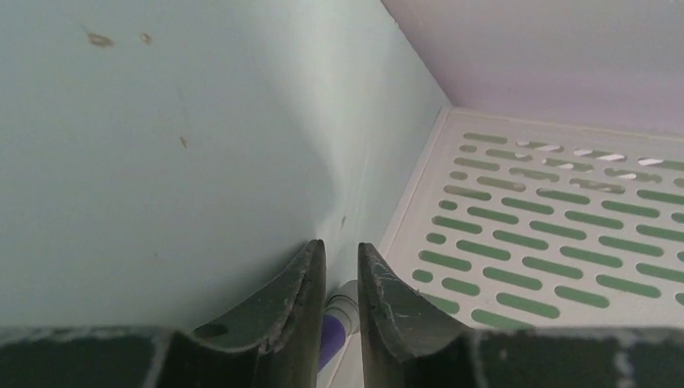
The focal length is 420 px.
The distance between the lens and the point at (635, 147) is 243 mm.
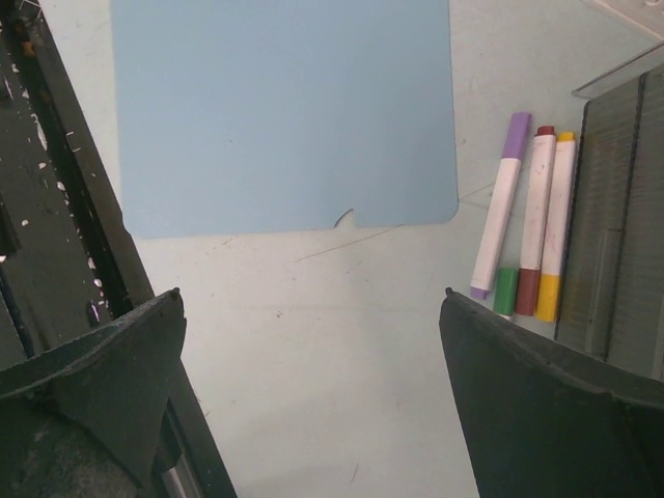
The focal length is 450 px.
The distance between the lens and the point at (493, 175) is 298 mm.
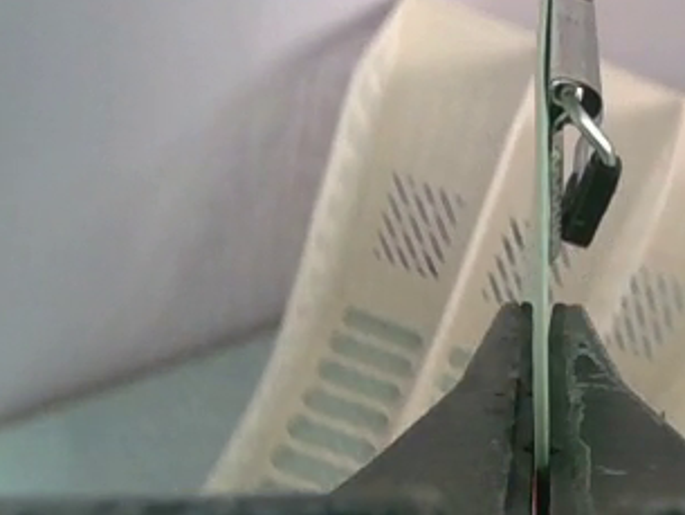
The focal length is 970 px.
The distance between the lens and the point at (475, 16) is 514 mm.
